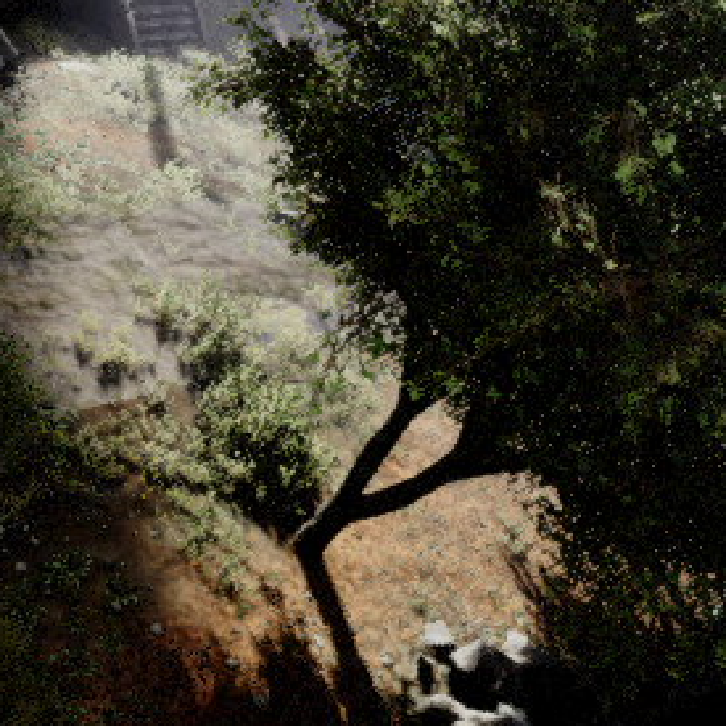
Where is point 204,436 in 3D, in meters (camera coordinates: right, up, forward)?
(-1.90, -0.86, 9.70)

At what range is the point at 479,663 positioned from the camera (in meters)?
8.99

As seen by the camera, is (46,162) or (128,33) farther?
(128,33)

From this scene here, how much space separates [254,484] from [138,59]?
1129cm

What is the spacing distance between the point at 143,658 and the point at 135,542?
127cm

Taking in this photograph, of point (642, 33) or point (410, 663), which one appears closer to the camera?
point (642, 33)

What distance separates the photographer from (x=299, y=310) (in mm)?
13283

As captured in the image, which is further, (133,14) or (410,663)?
(133,14)

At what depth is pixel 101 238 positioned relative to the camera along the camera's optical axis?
12.0m

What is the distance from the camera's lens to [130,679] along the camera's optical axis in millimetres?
6933

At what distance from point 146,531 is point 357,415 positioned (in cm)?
465

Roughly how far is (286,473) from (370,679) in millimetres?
2313

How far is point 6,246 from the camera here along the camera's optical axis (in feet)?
34.0

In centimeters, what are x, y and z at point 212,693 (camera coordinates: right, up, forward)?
(-136, -287, 735)

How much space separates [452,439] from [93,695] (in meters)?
7.71

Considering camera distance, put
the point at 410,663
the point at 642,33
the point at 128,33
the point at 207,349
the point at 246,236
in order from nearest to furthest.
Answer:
the point at 642,33 → the point at 410,663 → the point at 207,349 → the point at 246,236 → the point at 128,33

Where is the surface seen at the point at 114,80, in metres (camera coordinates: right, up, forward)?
(-5.06, 5.71, 16.21)

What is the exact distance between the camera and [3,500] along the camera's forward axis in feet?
24.6

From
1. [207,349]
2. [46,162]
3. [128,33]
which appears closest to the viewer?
[207,349]

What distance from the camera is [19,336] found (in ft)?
30.4

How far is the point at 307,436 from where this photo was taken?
10.5 metres

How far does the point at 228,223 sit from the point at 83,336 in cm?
546

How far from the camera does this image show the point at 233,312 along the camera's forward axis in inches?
490
